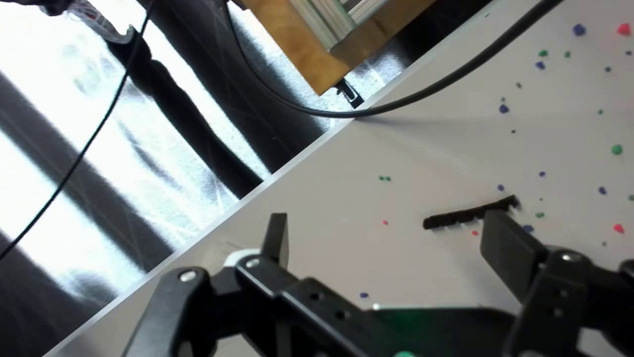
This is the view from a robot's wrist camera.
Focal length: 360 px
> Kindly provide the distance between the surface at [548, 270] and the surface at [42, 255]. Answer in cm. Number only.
197.6
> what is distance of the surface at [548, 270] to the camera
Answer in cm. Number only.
10.4
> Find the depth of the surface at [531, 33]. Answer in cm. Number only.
26.7
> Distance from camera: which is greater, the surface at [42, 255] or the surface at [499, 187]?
surface at [42, 255]
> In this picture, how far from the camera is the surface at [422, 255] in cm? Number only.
32.1
